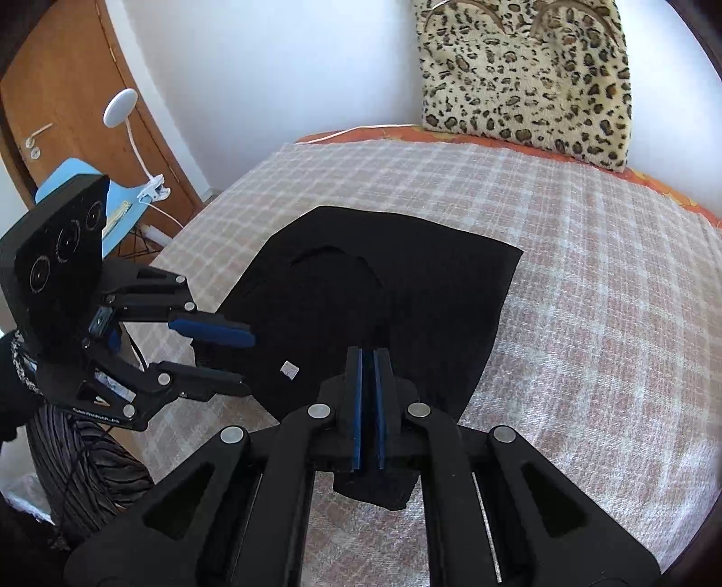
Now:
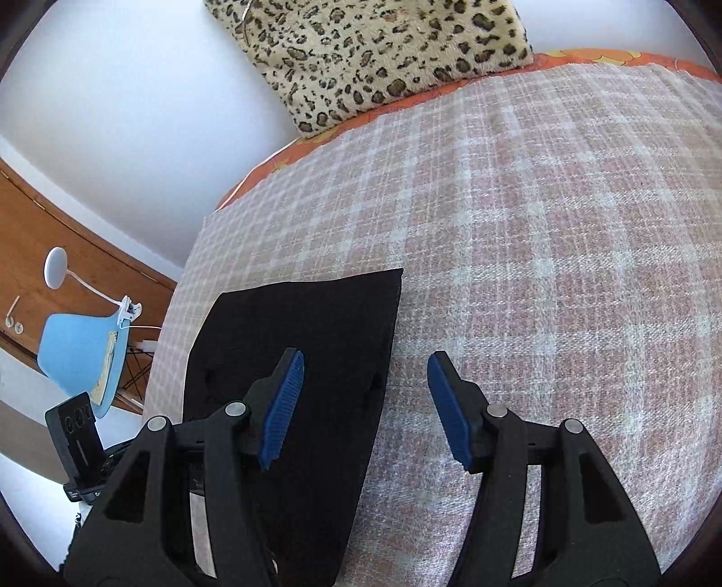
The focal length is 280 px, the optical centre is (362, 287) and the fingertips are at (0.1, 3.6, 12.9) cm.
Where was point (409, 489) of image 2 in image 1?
[502, 400]
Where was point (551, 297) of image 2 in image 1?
[604, 306]
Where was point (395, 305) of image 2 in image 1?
[513, 271]
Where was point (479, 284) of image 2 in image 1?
[567, 281]
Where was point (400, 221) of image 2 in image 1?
[516, 225]
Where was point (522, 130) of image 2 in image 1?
[605, 212]
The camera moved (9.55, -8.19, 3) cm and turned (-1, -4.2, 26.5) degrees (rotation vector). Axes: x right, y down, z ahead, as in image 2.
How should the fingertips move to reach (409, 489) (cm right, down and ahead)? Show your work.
In image 1: (502, 400)
Lens distortion: too large to triangulate
Estimated depth ≈ 11.2 cm
Right of the camera ≈ 2.3 cm
Down from the camera ≈ 10.1 cm
Offset = (right, down, depth) − fingertips = (2.3, 10.1, 11.2) − (0.1, 3.6, 12.9) = (2.2, 6.5, -1.7) cm
Is that point where the fingertips would close? no
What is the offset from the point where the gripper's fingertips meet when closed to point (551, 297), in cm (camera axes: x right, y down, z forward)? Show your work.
In image 1: (604, 306)
Lens distortion: too large to triangulate
Estimated depth ≈ 11.4 cm
Right of the camera ≈ 9.2 cm
Down from the camera ≈ 0.5 cm
Offset = (right, down, depth) − fingertips = (9.2, 0.5, 11.4) − (0.1, 3.6, 12.9) = (9.1, -3.1, -1.5) cm
Is that point where the fingertips would close? no
